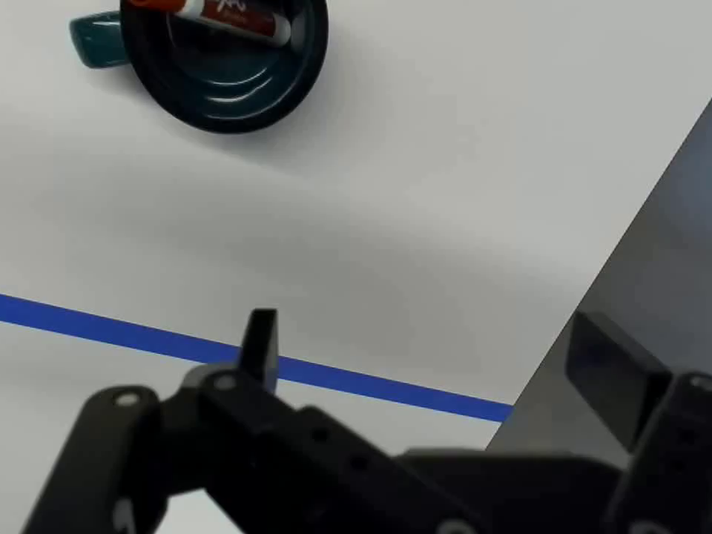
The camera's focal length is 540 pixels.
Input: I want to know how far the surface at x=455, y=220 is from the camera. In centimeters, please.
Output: 44.8
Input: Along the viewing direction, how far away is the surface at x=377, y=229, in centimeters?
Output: 43.4
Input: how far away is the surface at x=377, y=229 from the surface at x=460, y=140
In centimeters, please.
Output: 9.1
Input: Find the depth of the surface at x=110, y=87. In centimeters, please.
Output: 34.0
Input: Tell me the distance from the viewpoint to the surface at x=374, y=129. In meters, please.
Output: 0.396
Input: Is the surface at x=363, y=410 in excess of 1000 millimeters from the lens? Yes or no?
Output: no
